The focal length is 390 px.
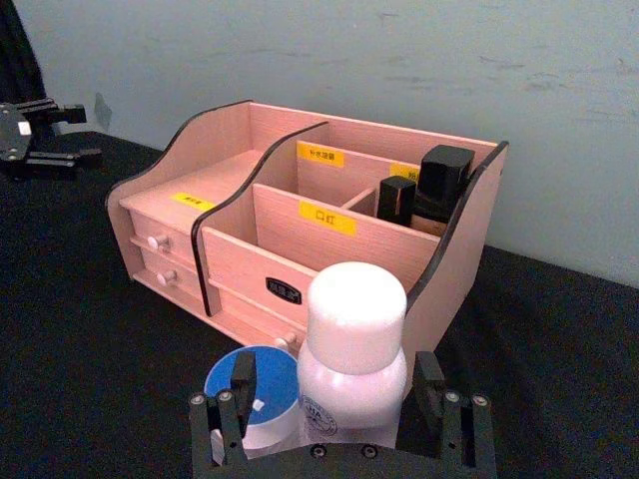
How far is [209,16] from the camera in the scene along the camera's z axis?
530 mm

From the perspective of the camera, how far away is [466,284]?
338 mm

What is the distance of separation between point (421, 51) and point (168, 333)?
0.360 metres

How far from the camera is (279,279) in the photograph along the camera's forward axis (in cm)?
25.8

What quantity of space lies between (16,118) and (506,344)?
473 mm

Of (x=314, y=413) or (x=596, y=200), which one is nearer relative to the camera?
(x=314, y=413)

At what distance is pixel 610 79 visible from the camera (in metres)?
0.323

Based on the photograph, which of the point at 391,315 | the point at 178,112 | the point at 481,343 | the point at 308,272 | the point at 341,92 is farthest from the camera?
the point at 178,112

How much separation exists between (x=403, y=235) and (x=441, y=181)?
4.1 centimetres

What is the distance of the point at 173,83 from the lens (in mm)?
630

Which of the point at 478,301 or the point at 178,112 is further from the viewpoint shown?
the point at 178,112

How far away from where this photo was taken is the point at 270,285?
266mm

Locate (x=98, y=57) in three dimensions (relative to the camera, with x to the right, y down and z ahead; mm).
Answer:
(-400, -335, 713)

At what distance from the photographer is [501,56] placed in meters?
0.359

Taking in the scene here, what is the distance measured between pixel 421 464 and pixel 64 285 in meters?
0.386

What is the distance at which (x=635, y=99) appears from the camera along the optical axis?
319 mm

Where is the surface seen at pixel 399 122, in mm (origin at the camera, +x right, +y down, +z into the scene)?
(94, -133, 444)

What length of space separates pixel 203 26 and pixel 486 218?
0.465m

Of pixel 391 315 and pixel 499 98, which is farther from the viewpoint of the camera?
pixel 499 98

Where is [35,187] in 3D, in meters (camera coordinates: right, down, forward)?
(-0.419, -0.078, 0.579)

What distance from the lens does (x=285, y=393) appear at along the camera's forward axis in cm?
20.6

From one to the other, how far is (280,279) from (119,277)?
21.3 centimetres

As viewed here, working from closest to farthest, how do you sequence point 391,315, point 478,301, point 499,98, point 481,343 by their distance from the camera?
point 391,315 → point 481,343 → point 478,301 → point 499,98
